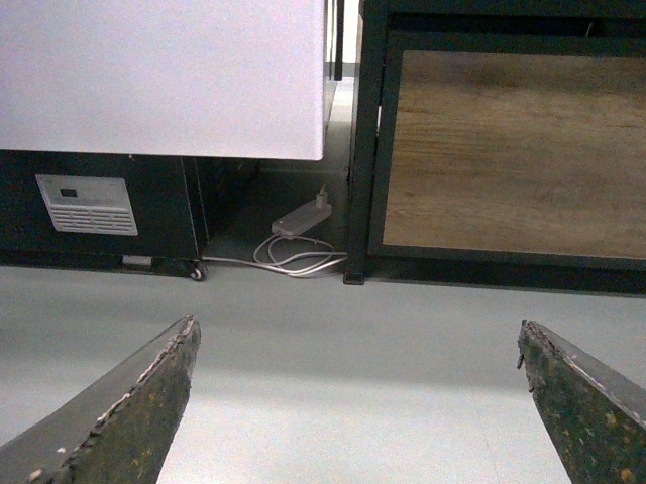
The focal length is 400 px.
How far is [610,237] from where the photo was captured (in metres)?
0.901

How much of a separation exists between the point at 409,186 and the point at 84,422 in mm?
855

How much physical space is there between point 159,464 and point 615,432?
8.7 cm

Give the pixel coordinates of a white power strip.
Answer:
[300,216]

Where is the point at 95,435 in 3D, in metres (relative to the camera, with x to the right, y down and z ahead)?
(-0.035, 0.029, 0.062)

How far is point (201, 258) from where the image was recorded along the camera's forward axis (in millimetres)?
1002

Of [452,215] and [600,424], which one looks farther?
[452,215]

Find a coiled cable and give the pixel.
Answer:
[298, 263]

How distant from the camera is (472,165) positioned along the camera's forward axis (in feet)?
2.758

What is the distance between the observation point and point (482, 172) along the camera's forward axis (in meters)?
0.846

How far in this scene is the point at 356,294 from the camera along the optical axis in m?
0.953

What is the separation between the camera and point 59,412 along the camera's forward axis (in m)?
0.066

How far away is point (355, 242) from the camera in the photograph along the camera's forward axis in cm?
95.2

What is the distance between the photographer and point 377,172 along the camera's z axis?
2.809ft

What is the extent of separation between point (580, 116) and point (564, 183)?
13.8cm

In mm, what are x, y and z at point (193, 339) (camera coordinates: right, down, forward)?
(-31, 22, 96)

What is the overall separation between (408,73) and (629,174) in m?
0.512

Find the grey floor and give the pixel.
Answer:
(333,364)

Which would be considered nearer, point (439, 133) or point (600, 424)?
point (600, 424)

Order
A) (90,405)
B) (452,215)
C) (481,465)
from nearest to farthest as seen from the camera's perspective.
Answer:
(90,405) < (481,465) < (452,215)
